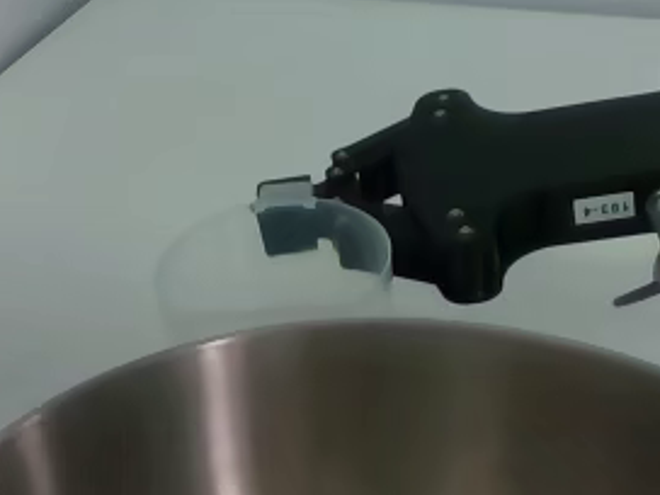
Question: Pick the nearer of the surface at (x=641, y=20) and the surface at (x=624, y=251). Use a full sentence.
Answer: The nearer to the camera, of the surface at (x=641, y=20) and the surface at (x=624, y=251), is the surface at (x=624, y=251).

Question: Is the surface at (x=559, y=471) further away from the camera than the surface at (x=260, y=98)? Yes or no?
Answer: no

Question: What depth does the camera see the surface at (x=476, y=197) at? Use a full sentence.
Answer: In camera coordinates, the surface at (x=476, y=197) has a depth of 45.1 centimeters.

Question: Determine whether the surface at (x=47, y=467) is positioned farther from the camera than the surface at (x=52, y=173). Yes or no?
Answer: no

